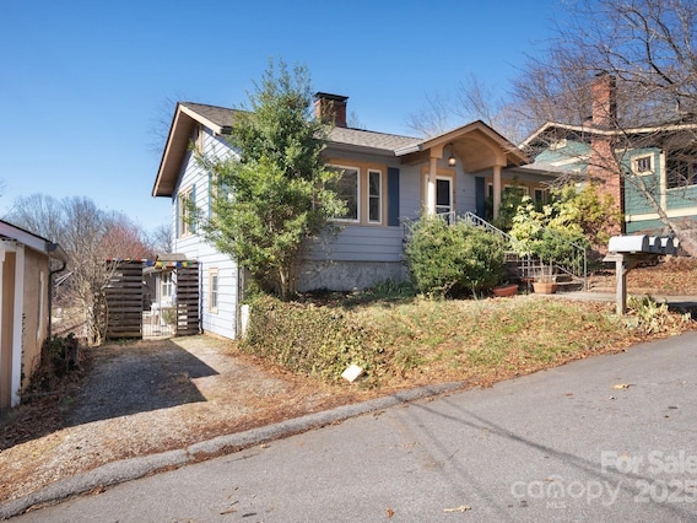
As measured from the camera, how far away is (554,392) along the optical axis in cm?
561

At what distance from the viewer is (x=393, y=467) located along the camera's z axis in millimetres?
3990

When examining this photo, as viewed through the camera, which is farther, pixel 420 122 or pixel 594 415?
pixel 420 122

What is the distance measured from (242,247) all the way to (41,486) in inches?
236

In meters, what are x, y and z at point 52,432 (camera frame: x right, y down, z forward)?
(-3.56, 2.06, 5.53)

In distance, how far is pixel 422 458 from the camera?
411 centimetres

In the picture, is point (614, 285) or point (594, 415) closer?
point (594, 415)

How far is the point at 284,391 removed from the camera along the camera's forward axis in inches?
280

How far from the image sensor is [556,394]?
217 inches

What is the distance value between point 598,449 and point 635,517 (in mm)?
1035

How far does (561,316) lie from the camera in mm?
8554

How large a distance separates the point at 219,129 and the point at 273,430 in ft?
26.6

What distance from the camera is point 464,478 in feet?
12.0

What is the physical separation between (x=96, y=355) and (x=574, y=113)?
14.6m

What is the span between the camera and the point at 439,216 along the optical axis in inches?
491

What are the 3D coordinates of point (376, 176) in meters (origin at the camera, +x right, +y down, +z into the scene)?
(0.77, -2.40, 13.22)

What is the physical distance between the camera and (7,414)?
6.09 meters

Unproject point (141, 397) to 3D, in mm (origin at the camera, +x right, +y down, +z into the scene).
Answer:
(-3189, 2089, 7132)

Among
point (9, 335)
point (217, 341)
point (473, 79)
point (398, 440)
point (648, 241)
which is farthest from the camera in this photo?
point (473, 79)

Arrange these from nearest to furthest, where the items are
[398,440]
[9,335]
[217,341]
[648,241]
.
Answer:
[398,440] < [9,335] < [648,241] < [217,341]

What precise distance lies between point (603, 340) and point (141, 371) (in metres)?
8.23

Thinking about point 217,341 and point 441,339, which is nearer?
point 441,339

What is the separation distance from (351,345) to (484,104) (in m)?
23.6
